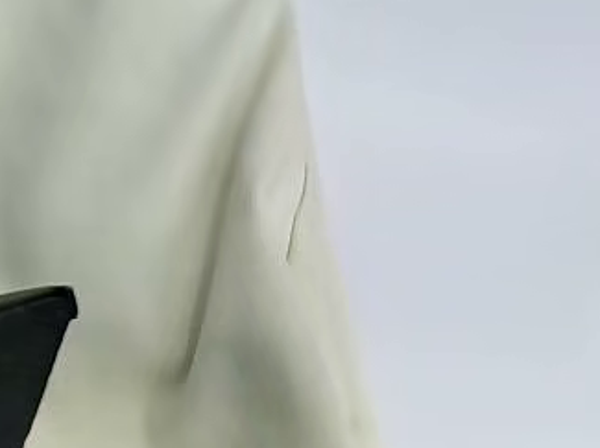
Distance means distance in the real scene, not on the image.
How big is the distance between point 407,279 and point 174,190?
8.9 centimetres

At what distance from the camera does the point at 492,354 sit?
0.209 m

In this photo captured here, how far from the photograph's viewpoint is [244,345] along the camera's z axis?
0.486 feet

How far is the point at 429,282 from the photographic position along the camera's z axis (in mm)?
205

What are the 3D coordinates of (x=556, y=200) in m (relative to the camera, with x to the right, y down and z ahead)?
(0.124, -0.012, 0.263)

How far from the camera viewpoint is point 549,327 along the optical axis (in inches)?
9.08

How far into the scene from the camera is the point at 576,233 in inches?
10.36

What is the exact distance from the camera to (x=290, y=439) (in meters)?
0.143

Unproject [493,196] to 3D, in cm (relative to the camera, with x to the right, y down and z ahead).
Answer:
(8.5, -1.2, 24.1)

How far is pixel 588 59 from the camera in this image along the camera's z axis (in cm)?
32.2

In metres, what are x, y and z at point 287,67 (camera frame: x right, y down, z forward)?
(-0.004, -0.053, 0.197)

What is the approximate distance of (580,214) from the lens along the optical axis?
0.883ft

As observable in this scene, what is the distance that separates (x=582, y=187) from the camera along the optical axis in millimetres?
277
